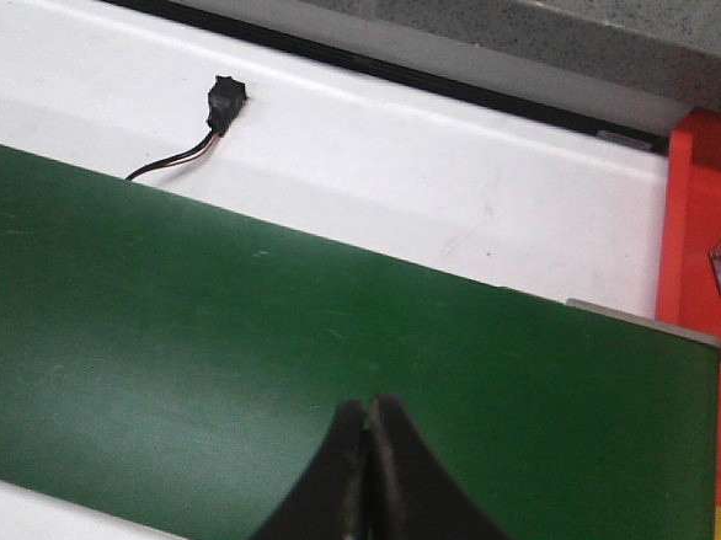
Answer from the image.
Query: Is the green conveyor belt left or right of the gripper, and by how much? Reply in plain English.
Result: Probably 8.9 cm left.
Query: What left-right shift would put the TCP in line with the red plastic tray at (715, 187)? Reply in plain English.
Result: For the red plastic tray: 23.4 cm right.
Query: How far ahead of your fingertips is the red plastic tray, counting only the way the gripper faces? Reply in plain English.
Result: The red plastic tray is 30.4 cm ahead.
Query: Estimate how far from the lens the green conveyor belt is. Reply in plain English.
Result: The camera is 27.6 cm from the green conveyor belt.
